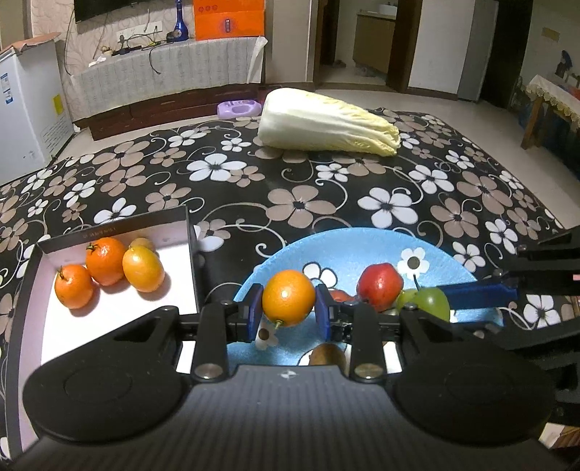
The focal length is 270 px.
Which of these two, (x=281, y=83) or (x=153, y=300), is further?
(x=281, y=83)

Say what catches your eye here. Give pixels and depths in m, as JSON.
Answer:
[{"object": "orange fruit", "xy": [288, 297], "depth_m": 0.139}, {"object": "black flowered tablecloth", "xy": [398, 202], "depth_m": 0.305}, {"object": "blue plate", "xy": [347, 242], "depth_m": 0.218}, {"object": "large napa cabbage", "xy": [326, 125], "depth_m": 0.332}, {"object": "white floor", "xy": [108, 308], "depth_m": 0.187}, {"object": "covered cabinet", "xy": [167, 83], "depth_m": 1.338}]

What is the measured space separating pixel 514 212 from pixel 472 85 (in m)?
3.301

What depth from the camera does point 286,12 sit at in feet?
4.967

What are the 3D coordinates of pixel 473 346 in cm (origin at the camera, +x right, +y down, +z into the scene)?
(5.3, 3.4, 5.9)

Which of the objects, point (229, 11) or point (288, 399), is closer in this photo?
point (288, 399)

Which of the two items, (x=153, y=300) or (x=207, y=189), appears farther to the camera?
(x=207, y=189)

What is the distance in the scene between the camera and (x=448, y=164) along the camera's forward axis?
386 millimetres

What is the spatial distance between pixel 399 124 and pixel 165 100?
1469mm

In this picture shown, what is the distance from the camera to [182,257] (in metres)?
0.231

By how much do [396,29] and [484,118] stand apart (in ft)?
4.393

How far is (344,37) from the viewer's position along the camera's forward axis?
9.069ft

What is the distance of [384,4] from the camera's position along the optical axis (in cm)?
235.9

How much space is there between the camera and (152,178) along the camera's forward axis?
0.325 m

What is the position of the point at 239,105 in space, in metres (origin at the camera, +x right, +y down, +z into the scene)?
(-0.302, -0.734, 1.496)

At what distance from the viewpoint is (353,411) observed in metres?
0.047

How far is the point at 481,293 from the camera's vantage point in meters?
0.128

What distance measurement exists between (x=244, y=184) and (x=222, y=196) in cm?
3.3
